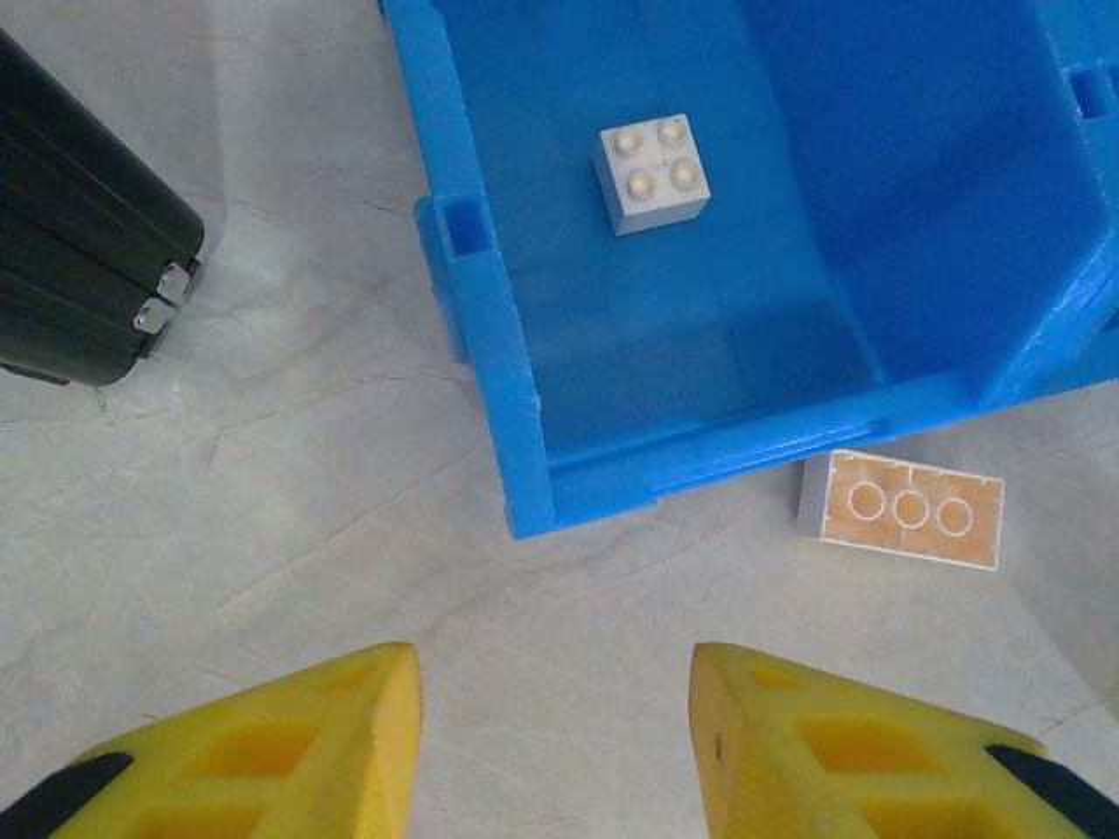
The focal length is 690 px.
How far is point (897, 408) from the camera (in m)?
0.200
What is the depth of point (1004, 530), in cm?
25.7
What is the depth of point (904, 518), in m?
0.232
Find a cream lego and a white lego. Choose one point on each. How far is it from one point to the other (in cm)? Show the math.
Cream lego: pixel (904, 507), depth ~ 23.3 cm
White lego: pixel (656, 172), depth ~ 23.5 cm
Difference in the image plane ~ 14.3 cm
Depth difference = 23.5 - 23.3 = 0.2 cm
Distance = sqrt(difference in the image plane**2 + depth difference**2) = sqrt(14.3**2 + 0.2**2) = 14.3 cm
